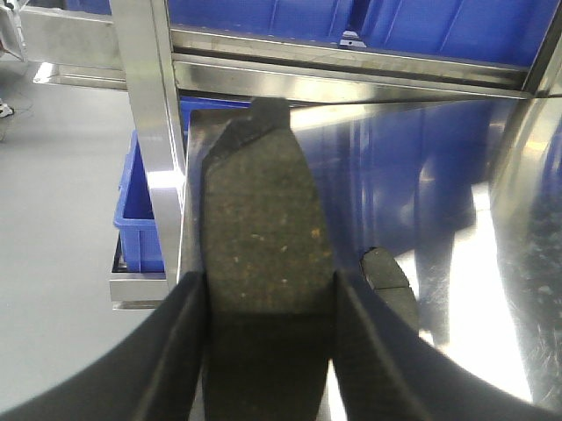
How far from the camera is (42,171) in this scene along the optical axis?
181.8 cm

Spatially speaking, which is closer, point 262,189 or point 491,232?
point 262,189

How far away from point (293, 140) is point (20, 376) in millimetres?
1305

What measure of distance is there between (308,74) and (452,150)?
0.22 m

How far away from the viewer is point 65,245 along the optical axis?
1503 millimetres

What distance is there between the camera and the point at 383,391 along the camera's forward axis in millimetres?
73

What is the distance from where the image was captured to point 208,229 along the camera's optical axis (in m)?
0.11

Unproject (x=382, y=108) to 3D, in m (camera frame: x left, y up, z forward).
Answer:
(-0.167, 0.124, 0.642)

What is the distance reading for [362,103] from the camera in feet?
2.15

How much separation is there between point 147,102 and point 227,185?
0.53m

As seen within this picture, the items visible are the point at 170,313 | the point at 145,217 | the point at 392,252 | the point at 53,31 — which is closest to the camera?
the point at 170,313

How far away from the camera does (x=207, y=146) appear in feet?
1.79

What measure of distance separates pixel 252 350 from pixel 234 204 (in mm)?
37

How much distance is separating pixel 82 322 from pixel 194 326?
1.33 m

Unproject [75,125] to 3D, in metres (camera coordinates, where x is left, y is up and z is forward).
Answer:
(0.934, 0.319, 2.105)

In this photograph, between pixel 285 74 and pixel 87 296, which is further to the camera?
pixel 87 296

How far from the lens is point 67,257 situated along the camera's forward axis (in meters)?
1.46

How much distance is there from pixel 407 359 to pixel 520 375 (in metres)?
0.32

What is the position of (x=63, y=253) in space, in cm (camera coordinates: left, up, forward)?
(69.4, -20.7, 147.3)

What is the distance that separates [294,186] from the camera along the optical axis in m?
0.12

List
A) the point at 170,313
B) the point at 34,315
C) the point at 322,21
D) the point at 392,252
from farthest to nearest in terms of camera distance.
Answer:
the point at 34,315 > the point at 322,21 > the point at 392,252 > the point at 170,313

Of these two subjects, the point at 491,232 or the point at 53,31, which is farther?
the point at 53,31

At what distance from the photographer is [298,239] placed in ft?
0.36
